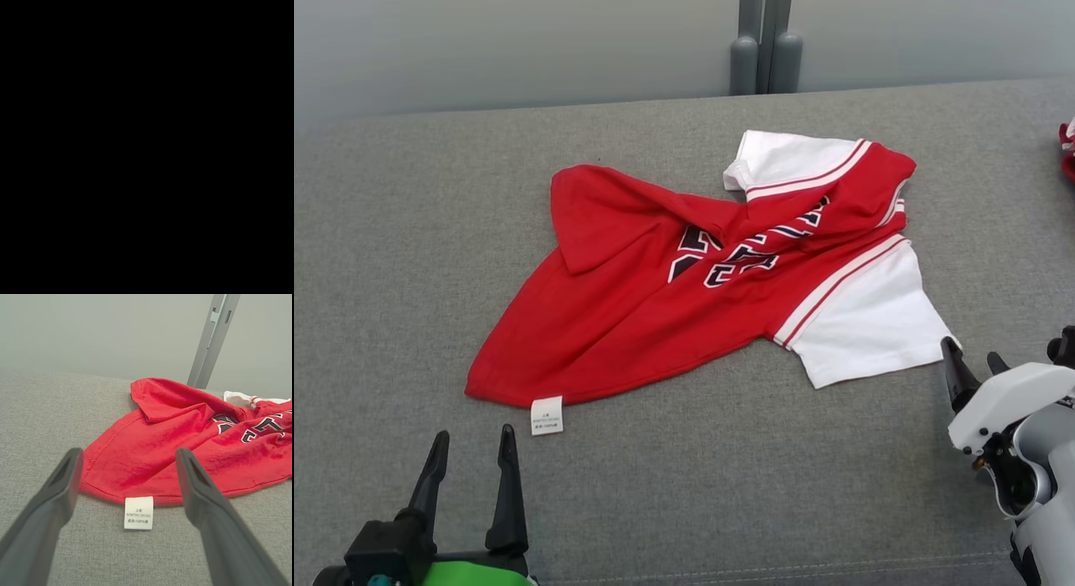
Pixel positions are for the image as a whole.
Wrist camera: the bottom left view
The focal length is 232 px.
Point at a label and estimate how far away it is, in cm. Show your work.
Position in the image: (138, 512)
Edges: (138, 529), (139, 497)
Size in the image = sqrt((139 - 138)^2 + (529 - 497)^2) = 32 px
Real size ≈ 2.8 cm
Depth = focal length * real size / size in the image = 232 * 2.8 / 32 = 20.3 cm
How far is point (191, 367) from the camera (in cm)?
76.8
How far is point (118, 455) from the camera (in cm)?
24.3
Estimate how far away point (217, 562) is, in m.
0.065
